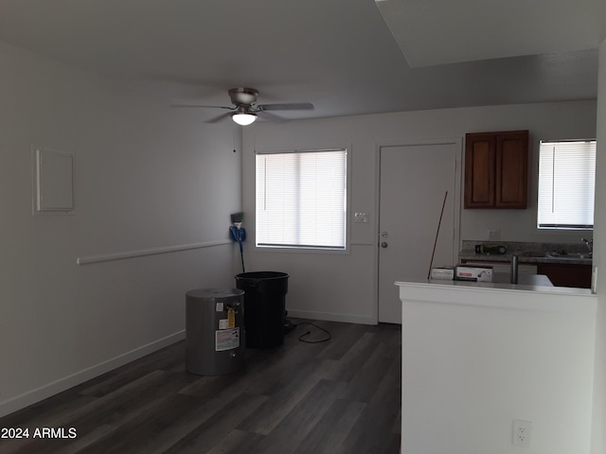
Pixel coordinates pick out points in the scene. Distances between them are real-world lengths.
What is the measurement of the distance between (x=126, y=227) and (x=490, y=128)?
3760 mm

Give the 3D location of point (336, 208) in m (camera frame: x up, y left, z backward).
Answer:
(0.22, -0.41, -5.55)

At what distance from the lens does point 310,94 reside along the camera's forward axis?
171 inches

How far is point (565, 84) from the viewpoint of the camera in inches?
156

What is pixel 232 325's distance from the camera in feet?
12.5

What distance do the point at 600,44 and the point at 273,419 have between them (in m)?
2.80

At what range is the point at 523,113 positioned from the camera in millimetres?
4711

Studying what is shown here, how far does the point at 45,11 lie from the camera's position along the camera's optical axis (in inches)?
101

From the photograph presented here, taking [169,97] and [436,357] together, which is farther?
[169,97]

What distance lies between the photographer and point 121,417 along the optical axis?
3.03 metres

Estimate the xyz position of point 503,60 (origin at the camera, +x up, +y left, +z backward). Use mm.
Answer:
(1206, -1446, -3314)

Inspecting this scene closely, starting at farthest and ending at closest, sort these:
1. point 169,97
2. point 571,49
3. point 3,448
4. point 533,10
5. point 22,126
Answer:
1. point 169,97
2. point 22,126
3. point 3,448
4. point 571,49
5. point 533,10

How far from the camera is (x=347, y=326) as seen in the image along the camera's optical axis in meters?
5.31

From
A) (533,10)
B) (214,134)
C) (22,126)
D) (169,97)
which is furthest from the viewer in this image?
(214,134)

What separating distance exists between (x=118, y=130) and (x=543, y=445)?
377 cm

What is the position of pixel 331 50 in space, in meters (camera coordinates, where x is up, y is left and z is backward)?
(1.22, -0.20, -3.17)

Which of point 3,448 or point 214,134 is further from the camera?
point 214,134

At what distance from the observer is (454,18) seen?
75.4 inches

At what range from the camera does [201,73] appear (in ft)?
12.0

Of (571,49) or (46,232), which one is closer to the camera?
(571,49)

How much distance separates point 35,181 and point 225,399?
2067mm

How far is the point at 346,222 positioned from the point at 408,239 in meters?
0.76

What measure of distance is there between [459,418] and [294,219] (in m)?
3.73
